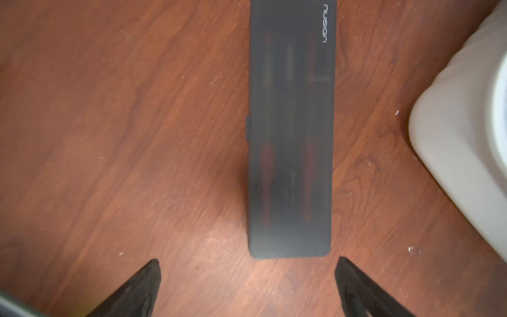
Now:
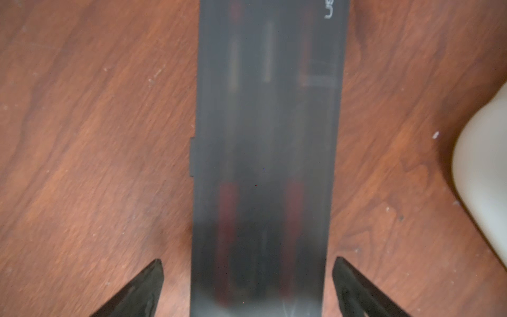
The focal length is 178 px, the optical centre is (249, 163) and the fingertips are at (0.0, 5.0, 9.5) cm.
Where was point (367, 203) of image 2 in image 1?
[355, 160]
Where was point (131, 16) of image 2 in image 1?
[199, 43]
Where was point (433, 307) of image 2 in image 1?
[406, 232]
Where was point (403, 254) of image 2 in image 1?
[382, 195]
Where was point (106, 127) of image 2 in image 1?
[183, 114]
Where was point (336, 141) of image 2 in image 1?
[333, 118]
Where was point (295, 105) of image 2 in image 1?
[306, 95]
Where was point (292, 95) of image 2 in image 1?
[304, 89]
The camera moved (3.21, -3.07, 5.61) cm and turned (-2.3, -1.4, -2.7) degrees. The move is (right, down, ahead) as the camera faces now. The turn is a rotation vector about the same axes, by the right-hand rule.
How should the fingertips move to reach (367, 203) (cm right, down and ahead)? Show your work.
In image 1: (355, 160)
Lens distortion: small
Corrected for the turn = (355, 160) rotated by (2.3, 1.4, 2.7) degrees = (361, 158)
Shift in y = 158 - 203 = -45 px
Pixels from centre = 158 - 163 = -5 px
Depth = (focal length * move down - pixels from centre * move ahead) / shift = (178 * (-3.07) - (-5) * 5.61) / (-45) = (-546.46 - (-28.05)) / (-45) = -518.41 / (-45) = 11.5 cm
Right of the camera = (x - centre x) * depth / focal length = (367 - 249) * 11.5 / 178 = 7.6 cm
Down from the camera = (y - centre y) * depth / focal length = (203 - 163) * 11.5 / 178 = 2.6 cm
Offset = (right, down, depth) - fingertips = (7.6, 2.6, 11.5) - (0.0, 5.0, 9.5) = (7.6, -2.4, 2.0) cm
Is that point where the fingertips would close? no
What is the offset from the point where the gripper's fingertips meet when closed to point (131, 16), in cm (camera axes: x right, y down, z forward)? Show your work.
In image 1: (199, 43)
Lens distortion: small
Corrected for the turn = (199, 43) rotated by (2.3, 1.4, 2.7) degrees = (208, 31)
Shift in x = 208 - 131 = 77 px
Pixels from centre = 208 - 249 = -41 px
Depth = (focal length * move right - pixels from centre * move ahead) / shift = (178 * 3.21 - (-41) * 5.61) / 77 = (571.38 - (-230.01)) / 77 = 801.39 / 77 = 10.4 cm
Right of the camera ≈ -6.9 cm
Down from the camera ≈ -8.0 cm
Offset = (right, down, depth) - fingertips = (-6.9, -8.0, 10.4) - (0.0, 5.0, 9.5) = (-6.9, -13.0, 0.9) cm
Is that point where the fingertips would close? no
